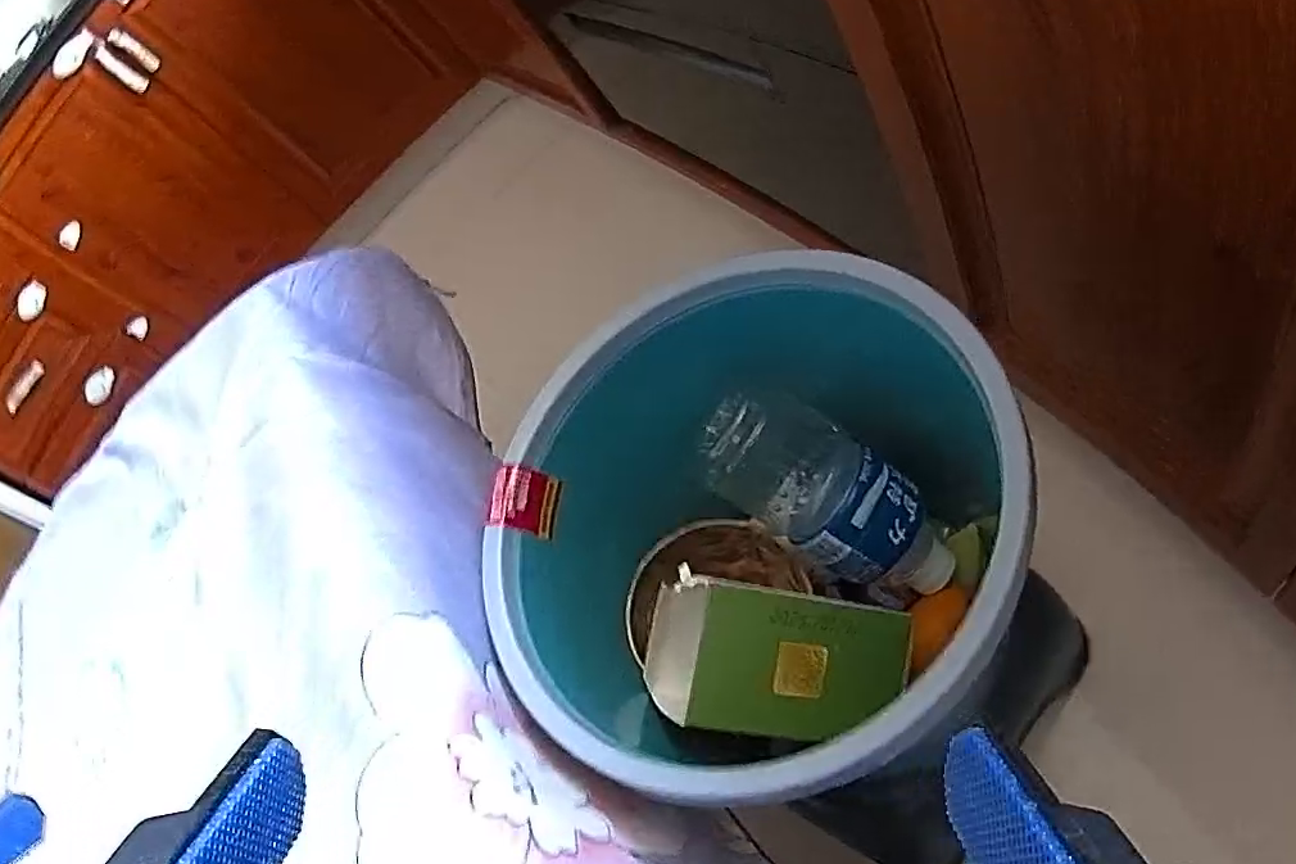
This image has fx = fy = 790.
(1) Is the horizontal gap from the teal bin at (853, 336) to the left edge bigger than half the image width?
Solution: yes
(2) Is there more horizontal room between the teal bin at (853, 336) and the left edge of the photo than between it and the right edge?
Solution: yes
